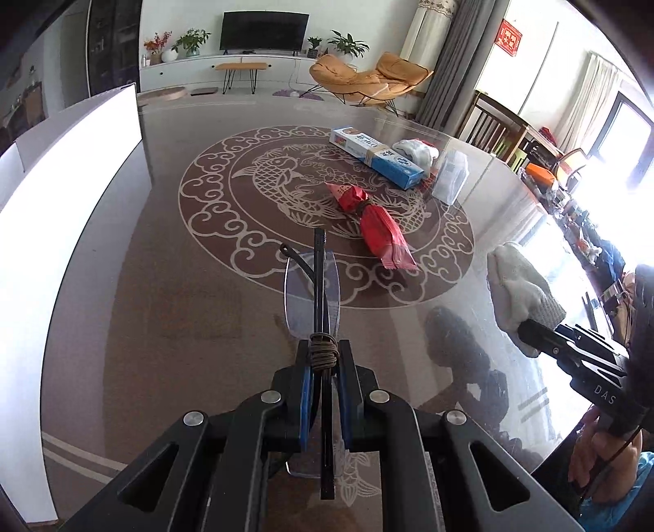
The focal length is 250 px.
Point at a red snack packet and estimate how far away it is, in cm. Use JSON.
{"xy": [382, 235], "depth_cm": 19.9}
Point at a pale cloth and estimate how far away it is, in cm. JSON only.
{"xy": [521, 294], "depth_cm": 14.6}
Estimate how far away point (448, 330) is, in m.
0.192
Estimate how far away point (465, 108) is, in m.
1.676
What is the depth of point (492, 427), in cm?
14.8
